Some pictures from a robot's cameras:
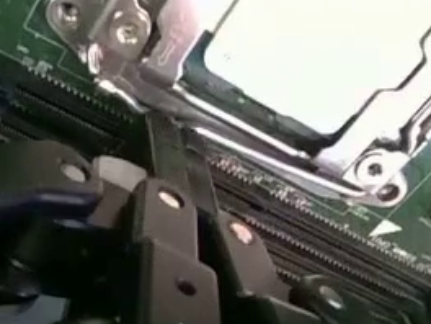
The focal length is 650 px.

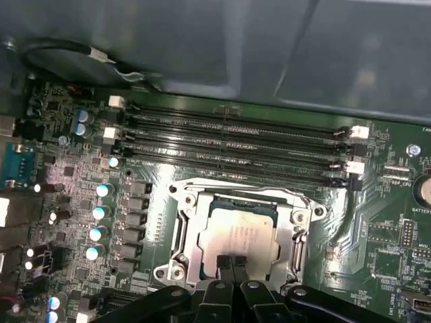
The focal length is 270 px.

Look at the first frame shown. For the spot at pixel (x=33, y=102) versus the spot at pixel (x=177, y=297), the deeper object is the spot at pixel (x=33, y=102).
